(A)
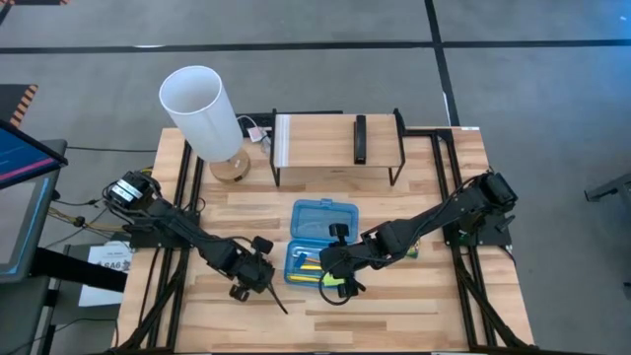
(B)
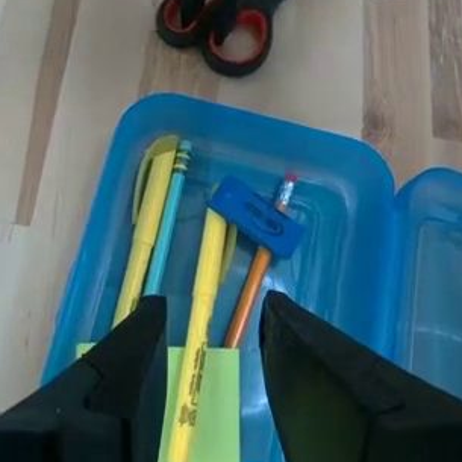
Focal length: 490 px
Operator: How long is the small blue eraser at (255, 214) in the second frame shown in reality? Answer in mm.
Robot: 50 millimetres.
